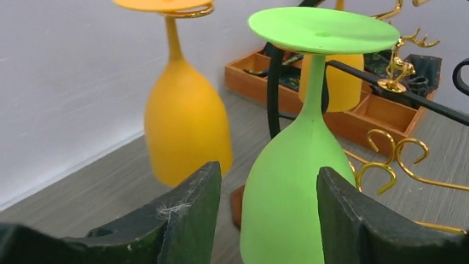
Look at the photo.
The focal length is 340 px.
From where this photo was taken, how far away is the stem @ [311, 109]? 195 millimetres
Left or right: where is the stem @ [311, 109] relative to the jaws? Right
